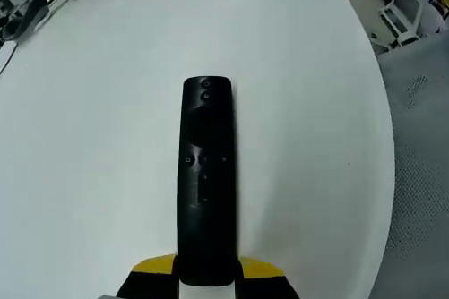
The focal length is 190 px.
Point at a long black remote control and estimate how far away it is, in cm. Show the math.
Location: (206, 167)
Opposite edges: (178, 181), (236, 181)
Apparent size = 236 - 178 = 58 px
Actual size ~ 3.6 cm
Depth = focal length * actual size / apparent size = 190 * 3.6 / 58 = 11.8 cm
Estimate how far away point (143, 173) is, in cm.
14.1
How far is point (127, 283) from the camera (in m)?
0.070
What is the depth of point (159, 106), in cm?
15.2
